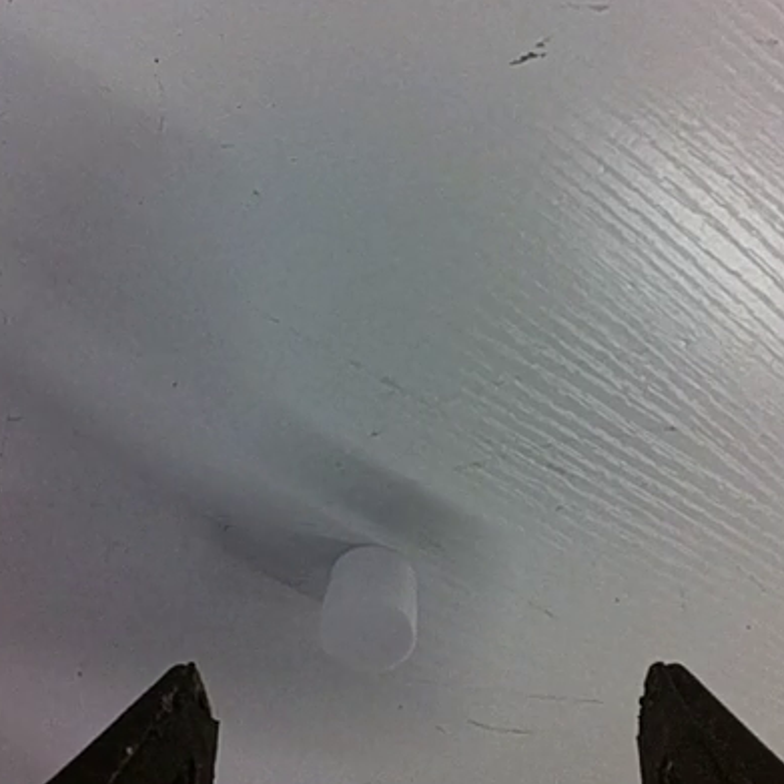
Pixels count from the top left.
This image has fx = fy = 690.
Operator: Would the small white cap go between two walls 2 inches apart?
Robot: yes
